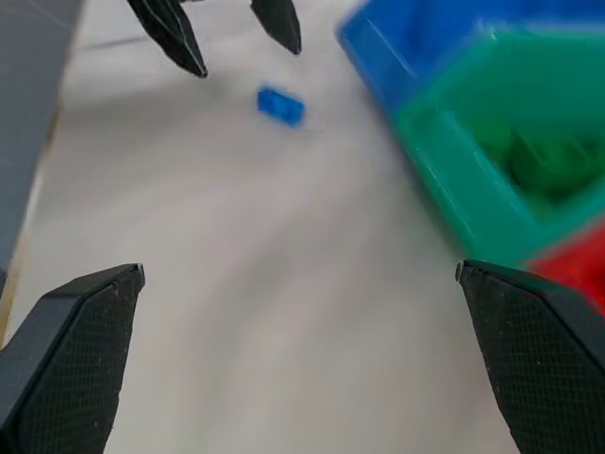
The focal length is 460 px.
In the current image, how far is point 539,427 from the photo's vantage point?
74mm

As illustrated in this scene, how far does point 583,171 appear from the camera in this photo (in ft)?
0.810

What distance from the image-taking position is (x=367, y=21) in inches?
12.36

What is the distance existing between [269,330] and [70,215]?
114 millimetres

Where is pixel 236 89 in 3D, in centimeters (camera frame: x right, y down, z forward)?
(-4.5, -9.4, 31.5)

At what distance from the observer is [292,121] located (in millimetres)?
285

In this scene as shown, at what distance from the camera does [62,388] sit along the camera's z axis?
0.062 metres

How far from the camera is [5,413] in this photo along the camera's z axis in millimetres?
52

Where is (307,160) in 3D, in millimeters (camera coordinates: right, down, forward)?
(3, -39, 269)

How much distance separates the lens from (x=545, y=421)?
0.072 meters

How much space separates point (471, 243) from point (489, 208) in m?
0.017

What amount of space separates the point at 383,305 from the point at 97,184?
15.6 centimetres

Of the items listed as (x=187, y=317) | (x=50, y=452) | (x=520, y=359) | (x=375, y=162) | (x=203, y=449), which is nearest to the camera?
(x=50, y=452)

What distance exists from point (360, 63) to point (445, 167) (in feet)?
0.355

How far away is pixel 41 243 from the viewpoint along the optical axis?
20.2 cm

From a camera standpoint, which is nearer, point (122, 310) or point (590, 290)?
point (122, 310)

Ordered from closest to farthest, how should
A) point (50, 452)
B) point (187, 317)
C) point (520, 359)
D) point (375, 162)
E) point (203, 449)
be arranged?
point (50, 452) → point (520, 359) → point (203, 449) → point (187, 317) → point (375, 162)

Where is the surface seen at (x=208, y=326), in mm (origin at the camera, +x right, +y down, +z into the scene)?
(-38, 40, 183)

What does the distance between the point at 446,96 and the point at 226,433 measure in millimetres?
186

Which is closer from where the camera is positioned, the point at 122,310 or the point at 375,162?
the point at 122,310

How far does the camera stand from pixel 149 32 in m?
0.281

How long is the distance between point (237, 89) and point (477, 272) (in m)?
0.255

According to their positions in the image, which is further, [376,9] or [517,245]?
[376,9]
